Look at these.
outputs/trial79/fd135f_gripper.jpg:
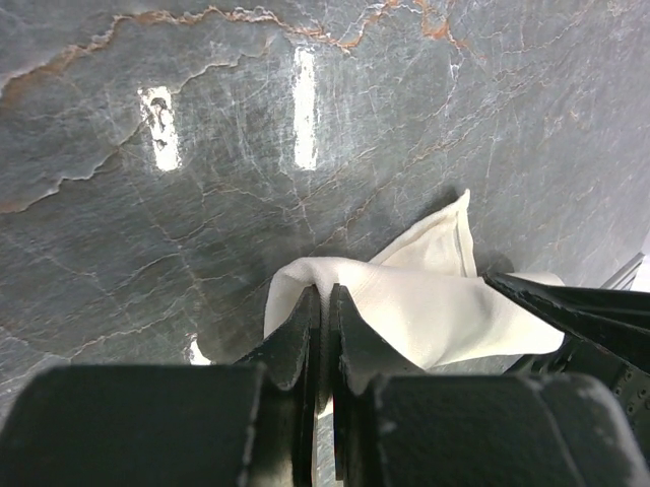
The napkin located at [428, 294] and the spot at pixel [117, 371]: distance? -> 167 mm
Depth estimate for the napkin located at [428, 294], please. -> 188 mm
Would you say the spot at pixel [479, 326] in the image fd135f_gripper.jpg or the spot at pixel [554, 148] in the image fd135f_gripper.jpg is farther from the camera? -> The spot at pixel [554, 148] in the image fd135f_gripper.jpg
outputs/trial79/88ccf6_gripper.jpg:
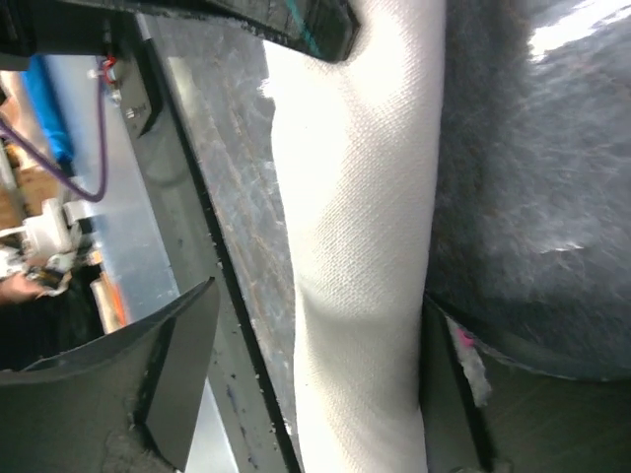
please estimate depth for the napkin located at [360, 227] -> 106 mm
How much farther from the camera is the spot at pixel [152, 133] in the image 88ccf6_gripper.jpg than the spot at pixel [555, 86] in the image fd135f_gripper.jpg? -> 93 mm
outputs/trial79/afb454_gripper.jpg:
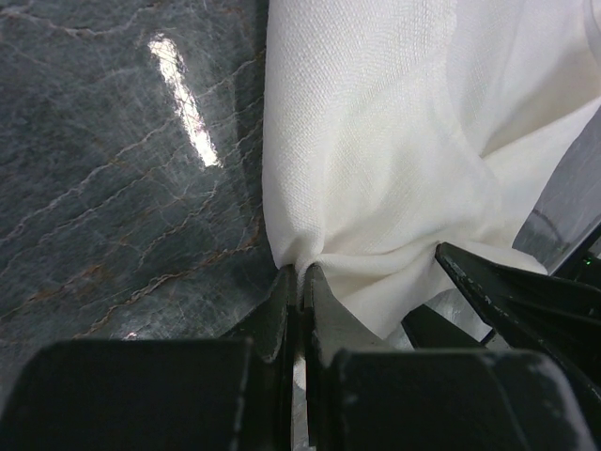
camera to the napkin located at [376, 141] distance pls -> 147 mm
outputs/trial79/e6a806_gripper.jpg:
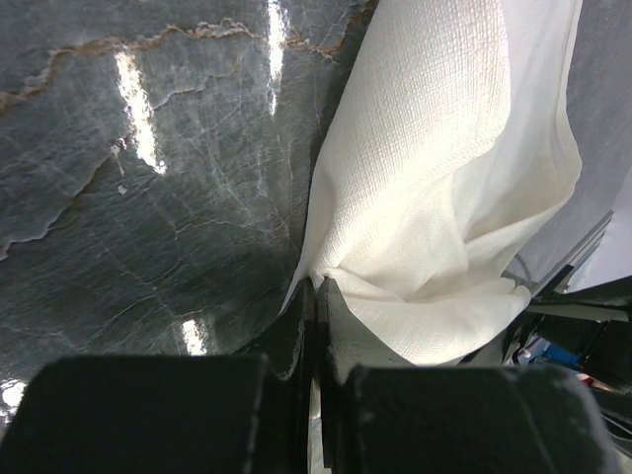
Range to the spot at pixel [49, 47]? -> 71 mm
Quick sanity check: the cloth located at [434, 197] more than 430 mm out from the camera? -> No
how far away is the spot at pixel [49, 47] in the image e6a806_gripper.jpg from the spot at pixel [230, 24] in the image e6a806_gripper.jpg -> 39 mm
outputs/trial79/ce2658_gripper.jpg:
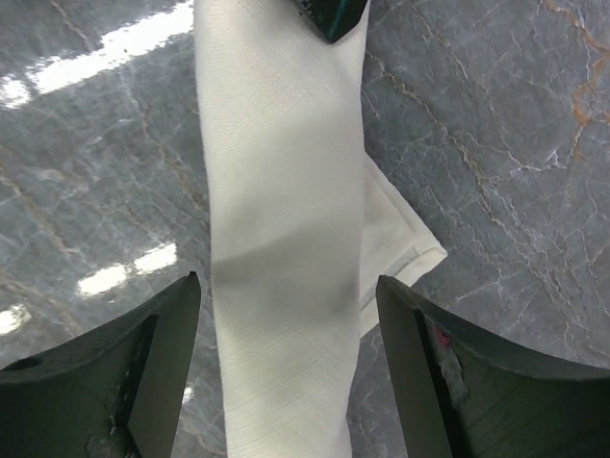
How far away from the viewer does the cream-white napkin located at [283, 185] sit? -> 141 mm
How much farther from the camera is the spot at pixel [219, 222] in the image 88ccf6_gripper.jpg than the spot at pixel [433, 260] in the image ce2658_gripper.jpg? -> 96 mm
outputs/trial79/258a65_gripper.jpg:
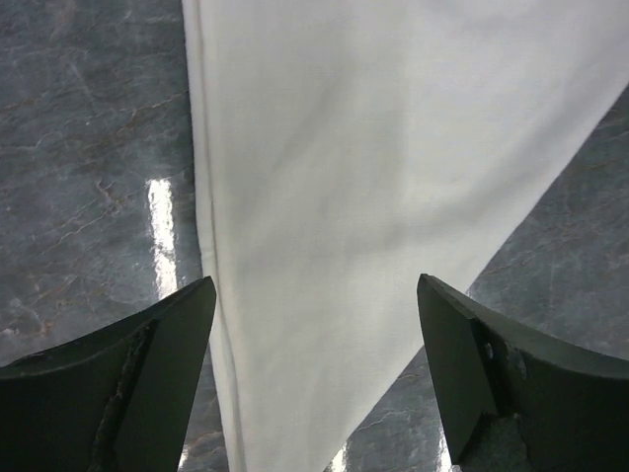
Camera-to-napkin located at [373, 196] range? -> 273 mm
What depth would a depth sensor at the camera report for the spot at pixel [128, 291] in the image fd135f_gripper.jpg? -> 117 mm
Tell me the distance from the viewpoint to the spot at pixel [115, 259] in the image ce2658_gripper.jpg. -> 168 mm
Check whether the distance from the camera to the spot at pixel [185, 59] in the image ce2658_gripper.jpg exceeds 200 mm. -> No
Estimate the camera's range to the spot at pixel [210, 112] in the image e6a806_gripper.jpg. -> 98 mm
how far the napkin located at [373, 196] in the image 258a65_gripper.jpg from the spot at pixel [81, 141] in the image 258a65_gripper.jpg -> 186 mm
